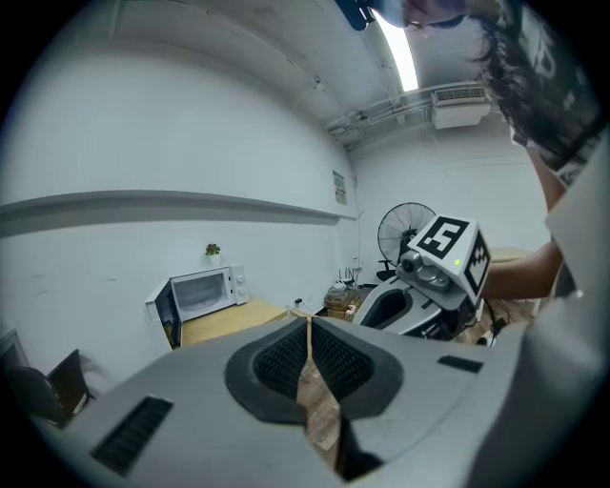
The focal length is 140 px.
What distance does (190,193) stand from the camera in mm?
770

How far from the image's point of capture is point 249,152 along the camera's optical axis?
110.7 centimetres

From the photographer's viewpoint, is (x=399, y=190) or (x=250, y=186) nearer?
(x=250, y=186)

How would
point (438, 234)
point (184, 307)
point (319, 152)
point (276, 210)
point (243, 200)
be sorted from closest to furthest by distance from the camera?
point (438, 234) → point (184, 307) → point (243, 200) → point (276, 210) → point (319, 152)

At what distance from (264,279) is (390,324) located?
1316 millimetres

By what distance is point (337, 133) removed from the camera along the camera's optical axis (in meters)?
2.366

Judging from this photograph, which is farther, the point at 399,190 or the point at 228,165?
the point at 399,190

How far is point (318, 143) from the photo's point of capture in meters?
1.998

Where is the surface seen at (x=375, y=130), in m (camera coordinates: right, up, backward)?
(1.412, 2.355, -2.335)

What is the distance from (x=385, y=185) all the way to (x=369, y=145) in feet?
3.334

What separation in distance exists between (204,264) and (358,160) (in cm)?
336.1

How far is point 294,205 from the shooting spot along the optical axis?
1497 millimetres

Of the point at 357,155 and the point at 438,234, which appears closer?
the point at 438,234

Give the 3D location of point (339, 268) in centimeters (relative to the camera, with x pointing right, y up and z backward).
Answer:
(57.8, -42.1, -243.8)

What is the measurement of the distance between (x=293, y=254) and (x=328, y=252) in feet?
2.471

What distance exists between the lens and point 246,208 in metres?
1.228

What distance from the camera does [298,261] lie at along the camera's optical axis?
1.703 metres

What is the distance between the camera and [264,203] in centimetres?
128.6

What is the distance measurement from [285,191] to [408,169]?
8.076 feet

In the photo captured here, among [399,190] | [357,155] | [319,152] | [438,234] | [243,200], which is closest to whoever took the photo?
[438,234]

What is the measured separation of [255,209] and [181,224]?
2.152ft

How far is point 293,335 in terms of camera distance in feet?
0.270

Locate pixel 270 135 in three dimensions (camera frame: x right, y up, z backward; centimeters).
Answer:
(-38.4, 115.1, -128.9)
